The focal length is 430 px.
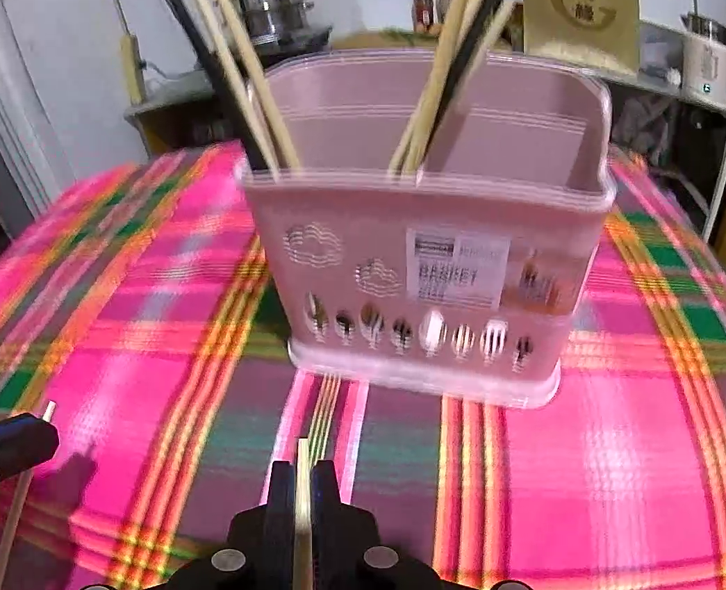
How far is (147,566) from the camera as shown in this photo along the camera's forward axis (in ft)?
0.460

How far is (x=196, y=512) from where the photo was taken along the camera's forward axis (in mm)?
161

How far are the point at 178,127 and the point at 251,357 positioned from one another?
4.258 ft

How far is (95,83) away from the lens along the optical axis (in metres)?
0.931

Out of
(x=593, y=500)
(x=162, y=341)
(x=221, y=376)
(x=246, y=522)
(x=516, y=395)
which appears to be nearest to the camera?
(x=246, y=522)

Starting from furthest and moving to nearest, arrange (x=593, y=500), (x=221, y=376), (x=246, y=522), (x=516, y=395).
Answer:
1. (x=221, y=376)
2. (x=516, y=395)
3. (x=593, y=500)
4. (x=246, y=522)

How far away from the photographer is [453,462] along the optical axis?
0.173 m

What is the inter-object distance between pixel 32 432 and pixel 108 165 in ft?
3.911

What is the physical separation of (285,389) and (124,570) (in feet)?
0.399

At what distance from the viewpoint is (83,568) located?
0.446ft

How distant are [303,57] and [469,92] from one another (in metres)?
0.986

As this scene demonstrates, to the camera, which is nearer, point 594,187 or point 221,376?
point 594,187

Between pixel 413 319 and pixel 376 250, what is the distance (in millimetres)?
38

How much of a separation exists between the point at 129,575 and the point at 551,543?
0.601 feet

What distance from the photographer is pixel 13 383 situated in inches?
9.14

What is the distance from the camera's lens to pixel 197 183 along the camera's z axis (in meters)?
0.434

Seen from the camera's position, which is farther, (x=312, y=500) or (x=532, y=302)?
(x=532, y=302)

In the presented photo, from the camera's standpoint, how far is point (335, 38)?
4.171 feet

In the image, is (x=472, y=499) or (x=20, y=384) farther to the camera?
(x=20, y=384)

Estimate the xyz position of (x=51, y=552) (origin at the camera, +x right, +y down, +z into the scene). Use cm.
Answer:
(-15.3, 12.3, 14.1)

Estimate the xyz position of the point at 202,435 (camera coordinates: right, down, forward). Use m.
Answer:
(-0.079, 0.069, 0.193)

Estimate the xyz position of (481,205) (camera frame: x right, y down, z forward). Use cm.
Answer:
(4.0, -3.1, 13.8)

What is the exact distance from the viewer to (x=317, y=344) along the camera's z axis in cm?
21.5
